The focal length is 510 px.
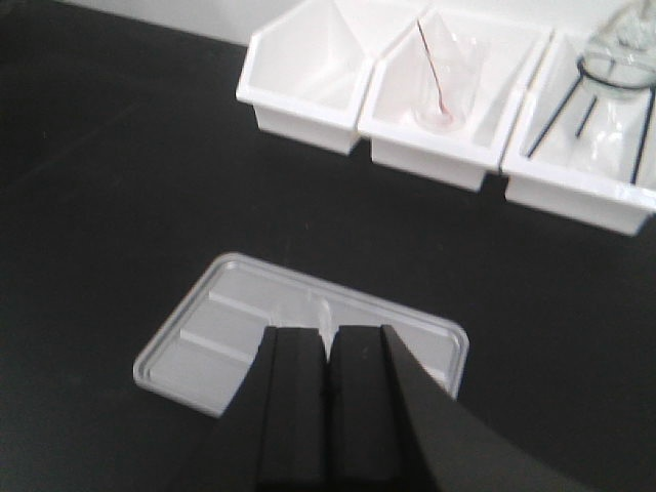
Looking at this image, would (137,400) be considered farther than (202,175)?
No

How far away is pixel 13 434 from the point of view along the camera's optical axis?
0.363 m

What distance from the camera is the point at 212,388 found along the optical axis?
38.5 centimetres

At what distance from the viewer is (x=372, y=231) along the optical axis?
0.519 metres

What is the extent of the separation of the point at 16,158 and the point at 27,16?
0.453 metres

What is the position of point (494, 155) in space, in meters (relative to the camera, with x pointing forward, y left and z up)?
(0.512, -0.167, 0.075)

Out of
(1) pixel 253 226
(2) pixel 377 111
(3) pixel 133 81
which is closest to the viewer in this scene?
(1) pixel 253 226

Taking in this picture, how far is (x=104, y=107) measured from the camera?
0.687m

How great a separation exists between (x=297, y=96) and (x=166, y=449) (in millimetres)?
477

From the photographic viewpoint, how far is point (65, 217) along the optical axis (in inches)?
20.80

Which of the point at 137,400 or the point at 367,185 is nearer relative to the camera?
the point at 137,400

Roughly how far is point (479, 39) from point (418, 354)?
0.435 metres

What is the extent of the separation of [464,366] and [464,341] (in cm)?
1.9

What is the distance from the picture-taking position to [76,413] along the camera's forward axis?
375 millimetres

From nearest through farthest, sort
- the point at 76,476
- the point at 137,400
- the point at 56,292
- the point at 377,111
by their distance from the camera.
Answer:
the point at 76,476 < the point at 137,400 < the point at 56,292 < the point at 377,111

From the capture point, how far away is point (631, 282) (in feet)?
1.562

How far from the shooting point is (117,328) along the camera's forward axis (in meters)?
0.429

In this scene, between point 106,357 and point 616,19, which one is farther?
point 616,19

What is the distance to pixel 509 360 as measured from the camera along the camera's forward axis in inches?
16.26

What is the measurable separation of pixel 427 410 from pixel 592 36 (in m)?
0.542

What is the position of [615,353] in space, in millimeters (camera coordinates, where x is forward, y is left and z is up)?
(421, -236, -102)

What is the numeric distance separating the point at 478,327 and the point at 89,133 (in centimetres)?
51.6

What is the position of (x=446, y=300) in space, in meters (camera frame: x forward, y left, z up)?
(0.455, -0.106, -0.064)
